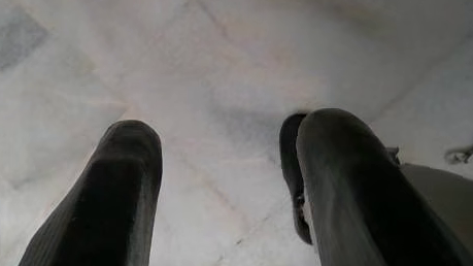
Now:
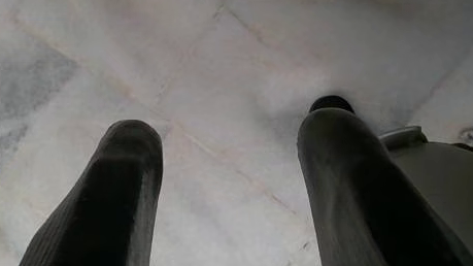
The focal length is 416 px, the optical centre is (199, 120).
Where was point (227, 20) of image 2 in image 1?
[196, 11]
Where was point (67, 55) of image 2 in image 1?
[40, 22]
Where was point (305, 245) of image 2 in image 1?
[239, 242]
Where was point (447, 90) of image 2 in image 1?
[399, 111]
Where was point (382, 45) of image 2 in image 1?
[342, 58]
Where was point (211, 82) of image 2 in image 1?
[172, 70]
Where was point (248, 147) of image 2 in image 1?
[199, 138]
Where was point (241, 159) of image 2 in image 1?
[190, 148]
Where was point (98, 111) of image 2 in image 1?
[61, 81]
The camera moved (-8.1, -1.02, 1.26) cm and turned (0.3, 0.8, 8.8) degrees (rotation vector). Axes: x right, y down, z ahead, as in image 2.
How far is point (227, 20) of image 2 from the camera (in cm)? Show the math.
In image 1: (196, 11)
Lens distortion: small
Corrected for the turn = (196, 11) rotated by (-0.3, -0.8, -8.8) degrees = (174, 15)
Disparity in x = 174 - 227 = -53 px
Pixels from centre = 174 - 199 = -25 px
Depth = (focal length * move right - pixels from centre * move ahead) / disparity = (416 * (-8.1) - (-25) * 1.26) / (-53) = (-3369.6 - (-31.5)) / (-53) = -3338.1 / (-53) = 63.0 cm
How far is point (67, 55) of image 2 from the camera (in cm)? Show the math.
In image 1: (40, 22)
Lens distortion: small
Corrected for the turn = (40, 22) rotated by (-0.3, -0.8, -8.8) degrees = (20, 50)
Disparity in x = 20 - 67 = -47 px
Pixels from centre = 20 - 199 = -179 px
Depth = (focal length * move right - pixels from centre * move ahead) / disparity = (416 * (-8.1) - (-179) * 1.26) / (-47) = (-3369.6 - (-225.54)) / (-47) = -3144.06 / (-47) = 66.9 cm
